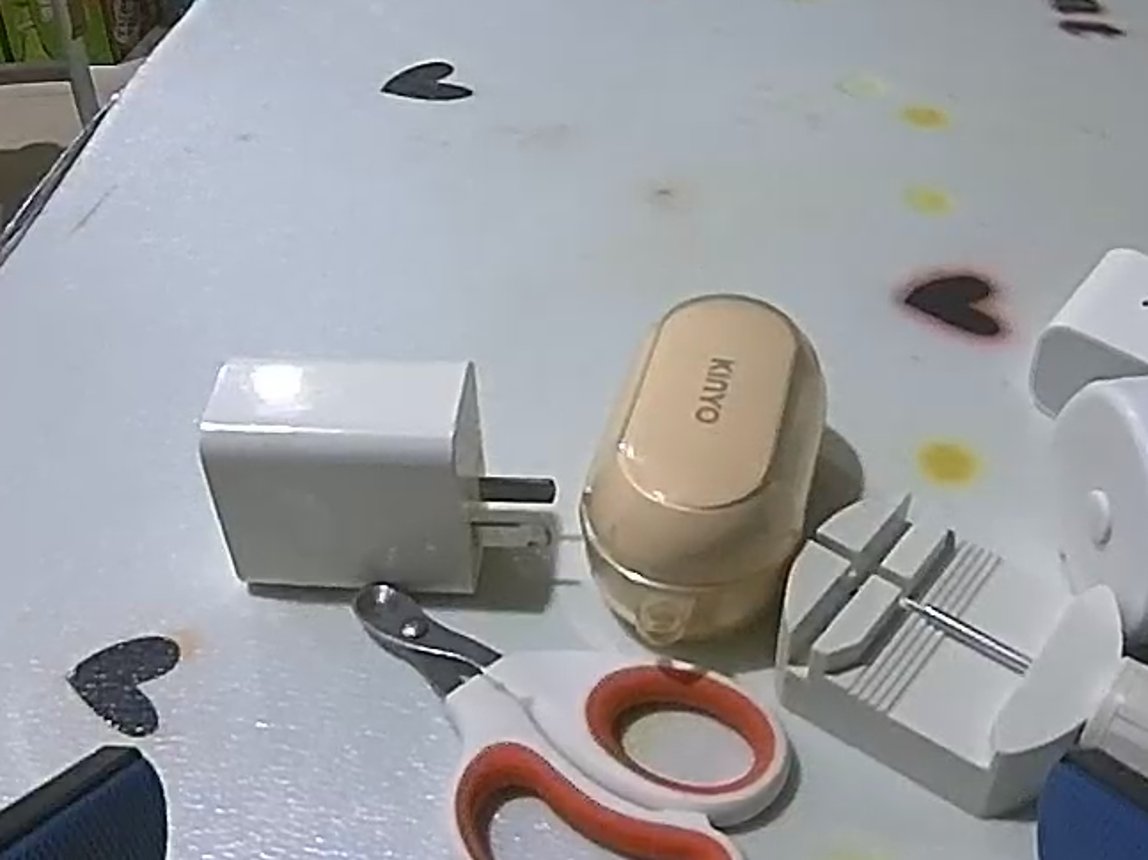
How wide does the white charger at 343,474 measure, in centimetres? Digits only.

4.4

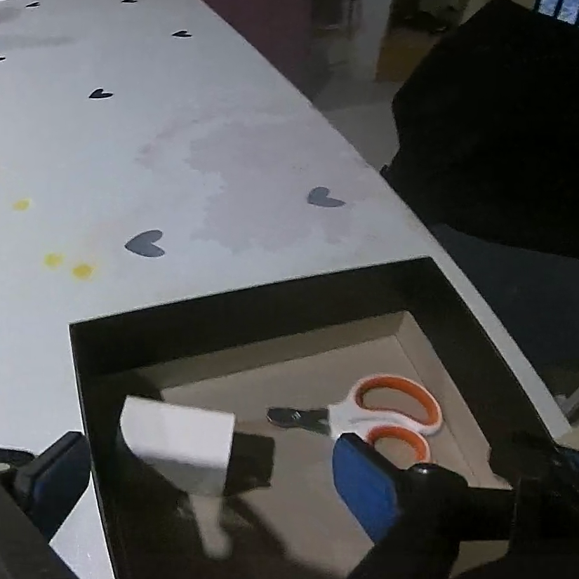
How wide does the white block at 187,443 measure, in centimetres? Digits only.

4.7

